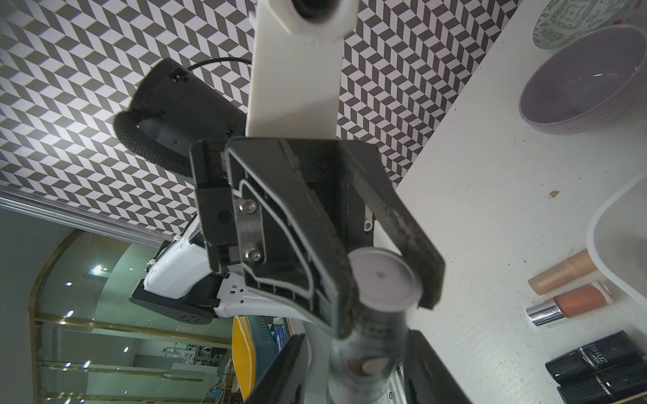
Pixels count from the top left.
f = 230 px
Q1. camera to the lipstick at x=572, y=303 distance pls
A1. 239 mm

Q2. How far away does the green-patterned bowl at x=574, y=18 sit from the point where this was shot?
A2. 323 mm

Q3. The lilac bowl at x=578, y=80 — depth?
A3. 301 mm

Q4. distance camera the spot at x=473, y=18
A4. 485 mm

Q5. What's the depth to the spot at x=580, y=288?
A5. 240 mm

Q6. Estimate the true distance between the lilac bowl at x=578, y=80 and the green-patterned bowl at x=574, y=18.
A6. 100 mm

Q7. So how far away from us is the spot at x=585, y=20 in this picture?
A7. 315 mm

